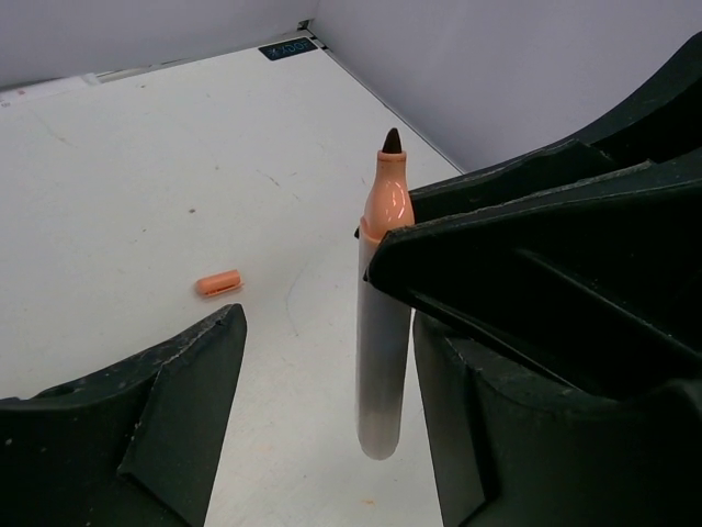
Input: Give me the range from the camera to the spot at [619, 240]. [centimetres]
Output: The spot at [619, 240] lies at roughly 9.7 centimetres from the camera.
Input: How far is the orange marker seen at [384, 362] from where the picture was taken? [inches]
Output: The camera sees the orange marker seen at [384, 362] at a depth of 4.9 inches.
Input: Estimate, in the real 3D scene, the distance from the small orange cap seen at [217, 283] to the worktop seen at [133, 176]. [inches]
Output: The distance separating the small orange cap seen at [217, 283] and the worktop seen at [133, 176] is roughly 6.6 inches.
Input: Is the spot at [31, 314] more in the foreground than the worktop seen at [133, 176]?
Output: yes
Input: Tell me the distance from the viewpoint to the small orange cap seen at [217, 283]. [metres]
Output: The depth of the small orange cap seen at [217, 283] is 0.421 metres.
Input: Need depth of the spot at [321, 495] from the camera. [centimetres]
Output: Seen from the camera, the spot at [321, 495] lies at a depth of 36.8 centimetres.
